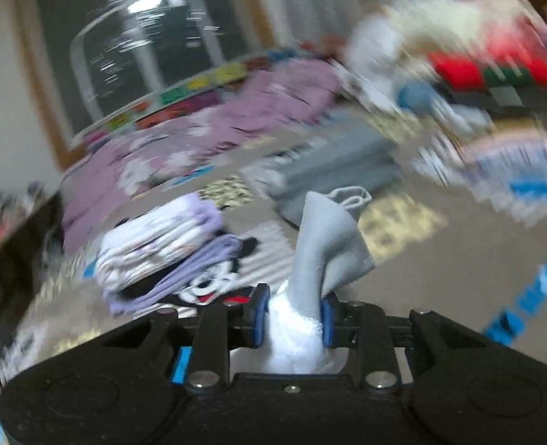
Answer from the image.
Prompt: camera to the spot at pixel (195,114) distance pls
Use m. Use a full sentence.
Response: Looking through the camera, the spot at pixel (195,114) is about 1.527 metres away.

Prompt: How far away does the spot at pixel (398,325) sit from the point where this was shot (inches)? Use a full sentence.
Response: Along the camera's viewing axis, the spot at pixel (398,325) is 3.6 inches out.

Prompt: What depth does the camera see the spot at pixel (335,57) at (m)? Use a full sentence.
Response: Along the camera's viewing axis, the spot at pixel (335,57) is 1.598 metres out.

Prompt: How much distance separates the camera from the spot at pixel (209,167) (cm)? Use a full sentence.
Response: In camera coordinates, the spot at pixel (209,167) has a depth of 116.1 centimetres.

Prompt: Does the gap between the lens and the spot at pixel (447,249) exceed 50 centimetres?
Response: no

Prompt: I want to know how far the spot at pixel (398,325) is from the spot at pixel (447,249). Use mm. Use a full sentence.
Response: A string stretched from the spot at pixel (398,325) to the spot at pixel (447,249) would measure 294 millimetres.

